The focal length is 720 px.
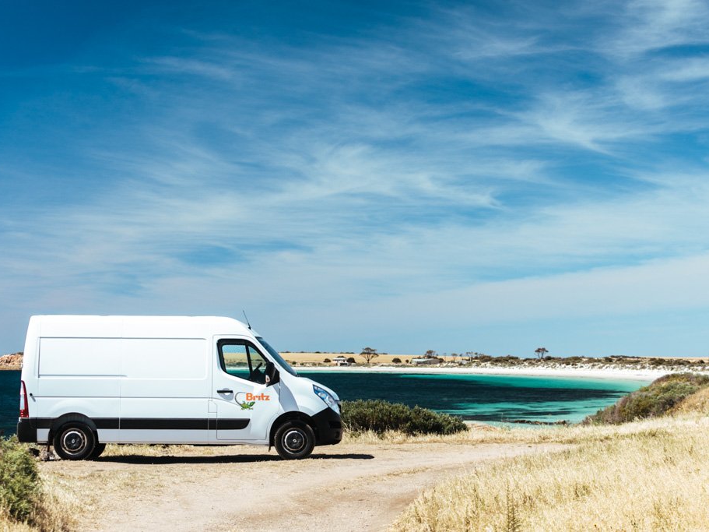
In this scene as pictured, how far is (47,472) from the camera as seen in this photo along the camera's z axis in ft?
40.7

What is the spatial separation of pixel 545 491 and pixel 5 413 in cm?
5114

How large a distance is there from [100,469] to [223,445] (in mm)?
2590

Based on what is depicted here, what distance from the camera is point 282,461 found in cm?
1475

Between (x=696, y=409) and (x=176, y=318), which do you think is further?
(x=696, y=409)

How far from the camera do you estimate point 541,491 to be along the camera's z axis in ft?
31.5

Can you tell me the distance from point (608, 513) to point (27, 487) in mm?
7169

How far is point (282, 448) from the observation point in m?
15.0

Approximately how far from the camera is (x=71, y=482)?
1163 centimetres

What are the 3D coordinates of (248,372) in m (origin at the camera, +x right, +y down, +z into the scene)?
(-2.25, 2.27, 15.26)

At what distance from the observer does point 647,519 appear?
25.3 feet

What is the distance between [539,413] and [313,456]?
3790 centimetres

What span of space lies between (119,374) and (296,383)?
12.0ft

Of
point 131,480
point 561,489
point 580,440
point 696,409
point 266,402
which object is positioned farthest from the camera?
point 696,409

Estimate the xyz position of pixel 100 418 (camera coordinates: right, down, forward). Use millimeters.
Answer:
(-5219, 3141, 14735)

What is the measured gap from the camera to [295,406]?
14965 mm

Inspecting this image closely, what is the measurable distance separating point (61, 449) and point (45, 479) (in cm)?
377

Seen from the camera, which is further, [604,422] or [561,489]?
[604,422]

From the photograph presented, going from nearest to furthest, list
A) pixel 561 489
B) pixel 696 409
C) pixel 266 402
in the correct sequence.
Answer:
pixel 561 489, pixel 266 402, pixel 696 409

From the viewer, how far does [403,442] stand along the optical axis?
753 inches

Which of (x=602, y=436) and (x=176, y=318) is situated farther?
(x=602, y=436)

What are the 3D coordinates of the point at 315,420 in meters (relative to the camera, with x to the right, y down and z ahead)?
(-0.82, 3.24, 15.05)

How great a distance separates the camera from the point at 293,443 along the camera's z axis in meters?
15.0
